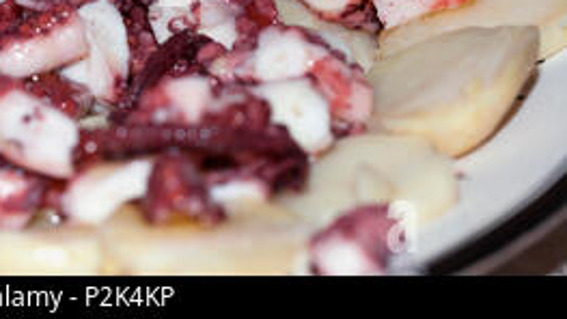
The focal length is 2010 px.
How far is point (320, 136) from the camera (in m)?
0.51
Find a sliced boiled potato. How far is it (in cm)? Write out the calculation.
Location: (205, 244)
Endpoints: (102, 246), (307, 240)
Apparent span = √((307 - 102)² + (246 - 240)²) = 205 px
Real span ≈ 4.8 cm
Depth = focal length × real span / apparent span = 2010 × 4.8 / 205 = 47.1 cm
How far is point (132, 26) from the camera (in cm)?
56.6
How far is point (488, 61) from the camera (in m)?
0.53
